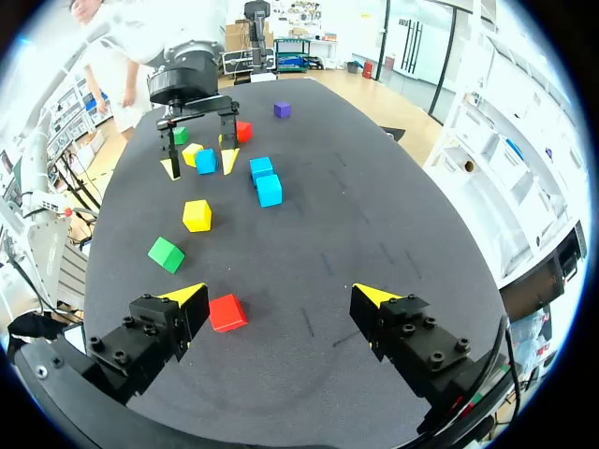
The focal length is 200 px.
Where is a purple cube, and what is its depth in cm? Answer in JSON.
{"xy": [282, 108], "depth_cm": 41.1}
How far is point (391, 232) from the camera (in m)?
0.255
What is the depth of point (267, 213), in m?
0.270
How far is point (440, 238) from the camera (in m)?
0.248
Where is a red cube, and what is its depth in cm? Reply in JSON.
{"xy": [227, 317], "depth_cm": 16.3}
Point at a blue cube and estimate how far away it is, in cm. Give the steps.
Pixel: (269, 187)
Edges: (267, 176), (272, 205)
Size in pixels = sqrt((272 - 267)^2 + (205 - 176)^2) = 29 px
Actual size ≈ 4.0 cm
Depth = focal length * actual size / size in pixels = 200 * 4.0 / 29 = 27.6 cm
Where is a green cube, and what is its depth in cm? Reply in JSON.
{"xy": [163, 253], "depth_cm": 19.8}
